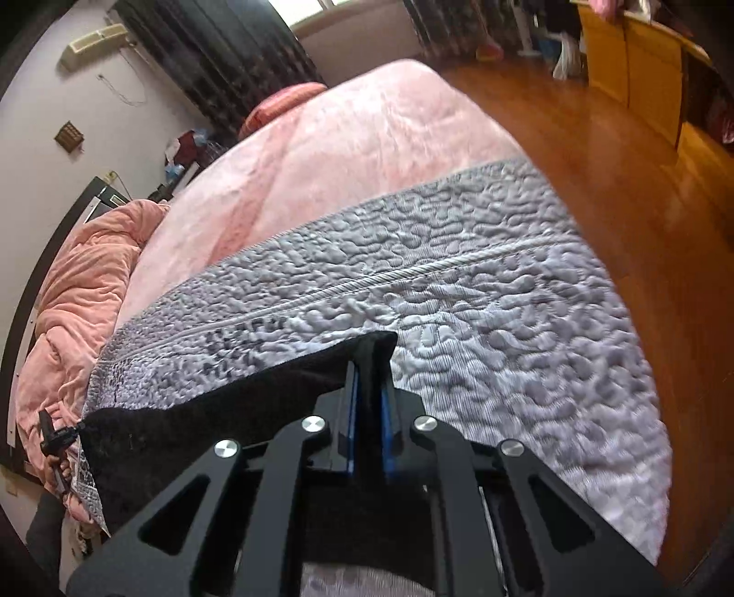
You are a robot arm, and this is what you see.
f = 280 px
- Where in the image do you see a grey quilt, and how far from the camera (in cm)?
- (505, 331), 24.6 cm
